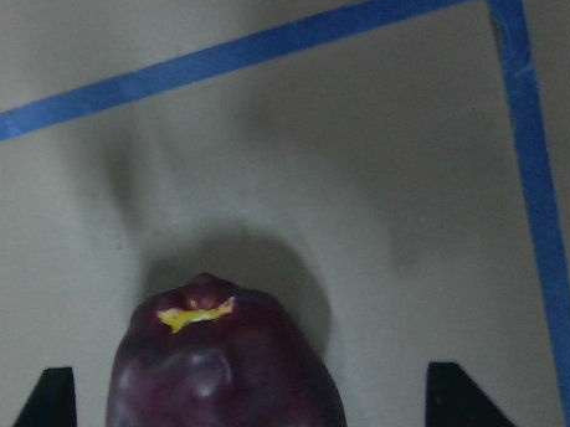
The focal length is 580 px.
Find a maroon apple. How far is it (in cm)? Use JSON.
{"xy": [219, 382], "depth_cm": 16.3}
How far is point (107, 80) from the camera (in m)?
0.195
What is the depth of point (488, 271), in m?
0.201
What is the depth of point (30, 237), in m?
0.213
